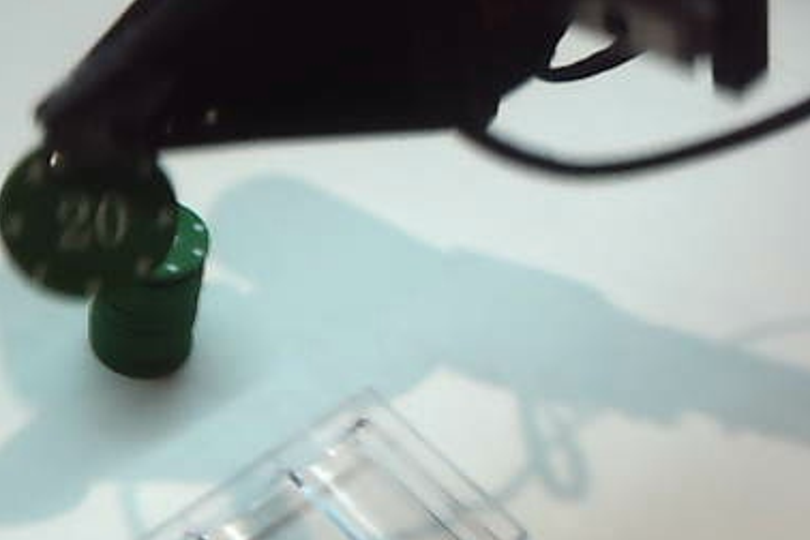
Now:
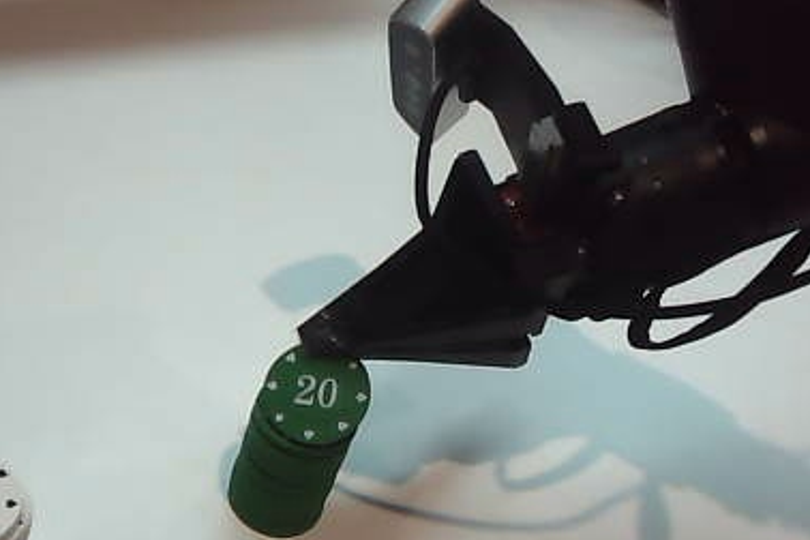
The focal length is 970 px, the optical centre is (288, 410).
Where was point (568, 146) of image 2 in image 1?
moved
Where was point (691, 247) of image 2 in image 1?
moved
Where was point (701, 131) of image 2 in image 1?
moved
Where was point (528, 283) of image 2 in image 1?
moved
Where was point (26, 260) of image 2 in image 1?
out of view
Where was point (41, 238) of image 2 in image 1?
out of view
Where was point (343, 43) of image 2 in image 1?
out of view
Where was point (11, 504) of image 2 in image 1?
out of view
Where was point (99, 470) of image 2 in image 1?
out of view
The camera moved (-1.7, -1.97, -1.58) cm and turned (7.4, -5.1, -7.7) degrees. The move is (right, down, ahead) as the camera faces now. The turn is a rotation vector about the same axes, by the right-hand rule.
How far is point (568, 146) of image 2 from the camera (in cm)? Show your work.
In image 1: it moved, so can't triangulate
Depth by eye ≈ 28.3 cm
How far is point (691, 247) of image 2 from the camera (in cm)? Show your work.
In image 1: it moved, so can't triangulate
Depth by eye ≈ 32.2 cm
